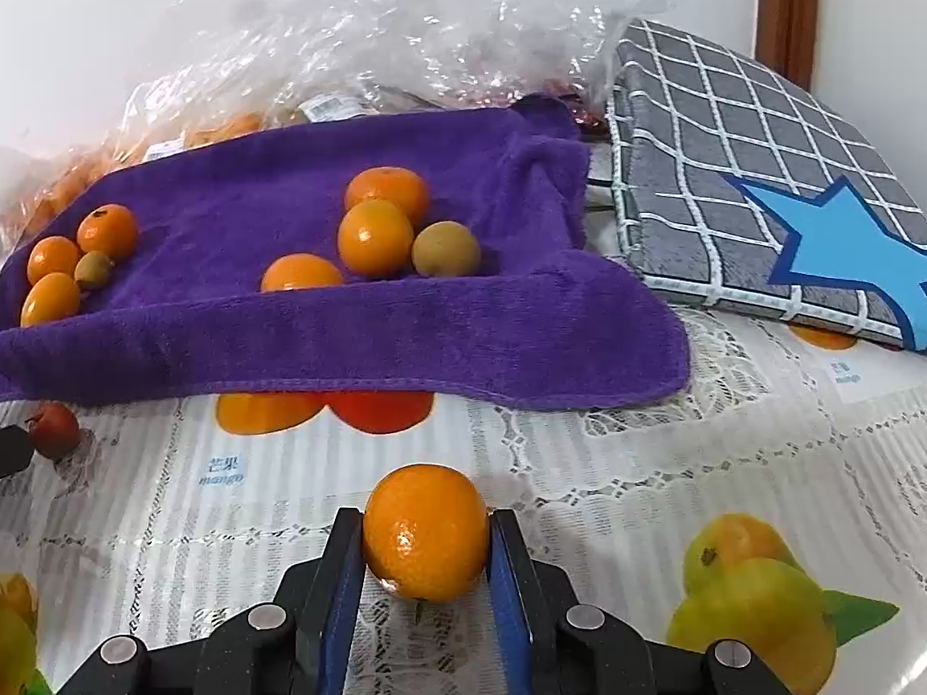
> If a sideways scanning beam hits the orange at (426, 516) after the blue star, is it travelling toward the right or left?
left
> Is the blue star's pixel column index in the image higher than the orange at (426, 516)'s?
yes
